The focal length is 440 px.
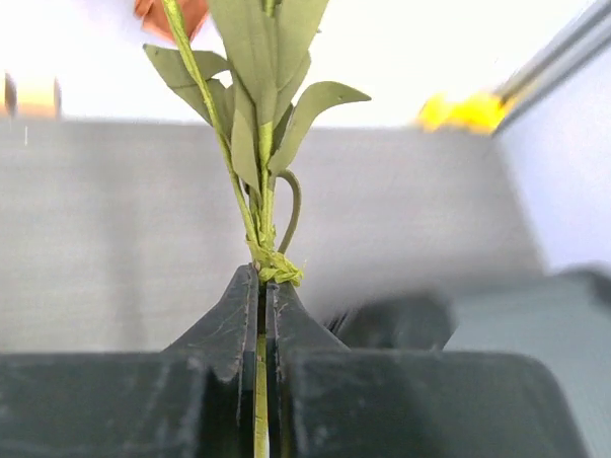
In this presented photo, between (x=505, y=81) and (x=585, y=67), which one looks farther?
(x=505, y=81)

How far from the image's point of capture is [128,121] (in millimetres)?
351

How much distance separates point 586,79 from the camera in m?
0.410

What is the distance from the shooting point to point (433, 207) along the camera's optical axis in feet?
1.398

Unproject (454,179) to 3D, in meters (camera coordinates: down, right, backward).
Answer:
(-0.049, 0.148, -0.451)

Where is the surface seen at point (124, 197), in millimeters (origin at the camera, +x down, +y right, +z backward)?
(-24, -139, -324)

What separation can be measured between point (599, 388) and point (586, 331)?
3.3 cm

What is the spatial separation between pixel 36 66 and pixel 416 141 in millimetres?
346

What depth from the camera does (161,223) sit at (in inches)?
12.84

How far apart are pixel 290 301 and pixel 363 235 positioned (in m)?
0.277

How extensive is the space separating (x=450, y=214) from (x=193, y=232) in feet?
0.803

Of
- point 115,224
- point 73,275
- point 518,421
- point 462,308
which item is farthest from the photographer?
point 115,224

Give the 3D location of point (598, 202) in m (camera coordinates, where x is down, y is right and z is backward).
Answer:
(-0.024, 0.258, -0.406)

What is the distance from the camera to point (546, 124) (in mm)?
447

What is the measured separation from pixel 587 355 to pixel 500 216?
0.206 m

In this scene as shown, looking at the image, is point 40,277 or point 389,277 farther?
point 389,277

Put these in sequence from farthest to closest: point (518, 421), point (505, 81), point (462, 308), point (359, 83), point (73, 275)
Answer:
1. point (505, 81)
2. point (359, 83)
3. point (73, 275)
4. point (462, 308)
5. point (518, 421)

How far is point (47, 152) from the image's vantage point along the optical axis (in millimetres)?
317

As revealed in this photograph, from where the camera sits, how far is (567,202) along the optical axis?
0.432 metres

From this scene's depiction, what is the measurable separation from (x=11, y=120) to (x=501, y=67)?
43.0 cm

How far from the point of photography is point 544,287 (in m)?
0.301

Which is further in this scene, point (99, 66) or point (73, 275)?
point (99, 66)

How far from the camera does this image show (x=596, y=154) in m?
0.406
